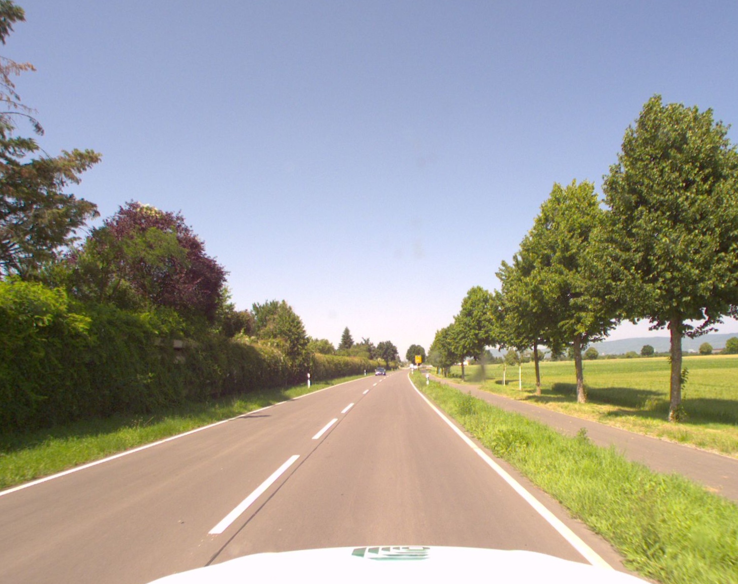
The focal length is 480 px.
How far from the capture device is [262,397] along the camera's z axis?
22.9 m

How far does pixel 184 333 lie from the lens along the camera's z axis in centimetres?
1911

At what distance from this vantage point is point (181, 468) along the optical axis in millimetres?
7369

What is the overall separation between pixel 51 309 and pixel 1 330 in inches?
48.4

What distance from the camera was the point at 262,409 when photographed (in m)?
18.0

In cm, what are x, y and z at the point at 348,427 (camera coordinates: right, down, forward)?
(-52, 347, 1206)

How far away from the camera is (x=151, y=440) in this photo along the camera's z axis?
10.3 meters

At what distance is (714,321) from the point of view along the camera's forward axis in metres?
16.5

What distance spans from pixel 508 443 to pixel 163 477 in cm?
546

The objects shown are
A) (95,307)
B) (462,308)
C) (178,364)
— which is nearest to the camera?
(95,307)

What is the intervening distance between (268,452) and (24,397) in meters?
5.32

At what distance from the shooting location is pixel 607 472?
567 centimetres

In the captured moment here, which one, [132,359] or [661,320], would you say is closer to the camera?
[132,359]

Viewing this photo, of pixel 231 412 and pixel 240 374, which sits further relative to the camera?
pixel 240 374

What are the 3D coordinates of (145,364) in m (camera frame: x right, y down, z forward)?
(-6.90, 2.25, 14.99)

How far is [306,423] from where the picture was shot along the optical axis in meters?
13.2

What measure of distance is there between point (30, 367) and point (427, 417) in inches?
391

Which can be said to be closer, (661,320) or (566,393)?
(661,320)

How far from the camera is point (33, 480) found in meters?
6.70

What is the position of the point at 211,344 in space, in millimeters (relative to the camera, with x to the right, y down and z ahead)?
(-6607, 2237, 20382)

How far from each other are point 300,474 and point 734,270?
15495 millimetres

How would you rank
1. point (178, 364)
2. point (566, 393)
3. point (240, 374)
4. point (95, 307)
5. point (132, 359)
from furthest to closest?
1. point (566, 393)
2. point (240, 374)
3. point (178, 364)
4. point (132, 359)
5. point (95, 307)

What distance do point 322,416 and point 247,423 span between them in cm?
251
